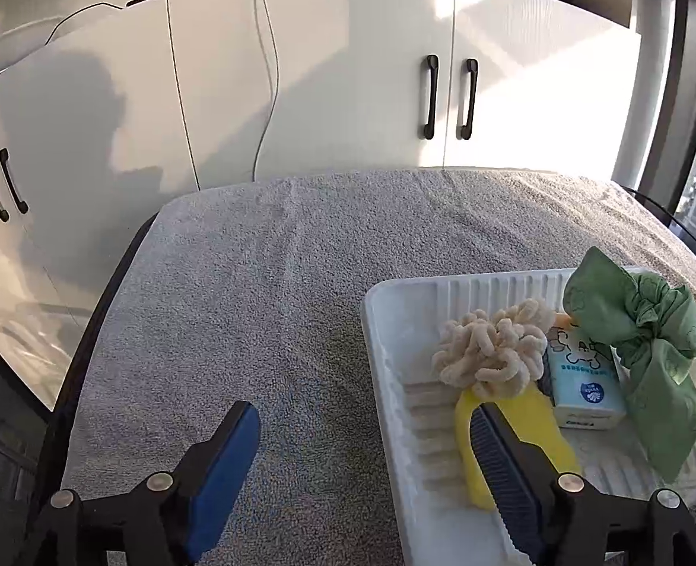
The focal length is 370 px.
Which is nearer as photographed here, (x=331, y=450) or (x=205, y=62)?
(x=331, y=450)

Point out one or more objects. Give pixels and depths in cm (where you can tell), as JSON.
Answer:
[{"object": "green cloth", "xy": [645, 343], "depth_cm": 15.9}, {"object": "counter", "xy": [260, 314], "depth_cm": 26.4}, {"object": "yellow sponge", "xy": [533, 439]}, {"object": "white ribbed tray", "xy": [401, 314], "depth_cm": 23.8}, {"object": "small pale blue tissue pack", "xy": [585, 382], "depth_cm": 17.2}]

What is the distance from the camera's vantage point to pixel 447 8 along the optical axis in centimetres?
38.9

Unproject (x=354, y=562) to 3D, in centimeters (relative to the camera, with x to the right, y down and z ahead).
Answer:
(0.2, 12.8, 13.3)

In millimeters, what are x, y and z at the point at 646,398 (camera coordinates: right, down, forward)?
(165, 60, 145)

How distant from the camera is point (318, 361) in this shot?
22.9 centimetres

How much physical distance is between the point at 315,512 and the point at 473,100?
0.533m

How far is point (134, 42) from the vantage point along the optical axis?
35.6cm

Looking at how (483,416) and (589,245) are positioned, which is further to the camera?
(589,245)

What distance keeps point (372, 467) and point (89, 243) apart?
2.037ft

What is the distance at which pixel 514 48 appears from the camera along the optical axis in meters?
0.428

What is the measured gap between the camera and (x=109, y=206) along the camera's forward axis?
503 mm

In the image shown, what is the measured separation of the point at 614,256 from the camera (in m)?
0.314

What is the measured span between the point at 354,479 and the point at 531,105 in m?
0.584

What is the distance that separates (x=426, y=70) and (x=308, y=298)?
0.384 metres

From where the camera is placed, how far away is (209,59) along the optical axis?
0.399m

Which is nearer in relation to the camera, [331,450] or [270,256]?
[331,450]

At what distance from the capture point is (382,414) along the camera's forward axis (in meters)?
0.166
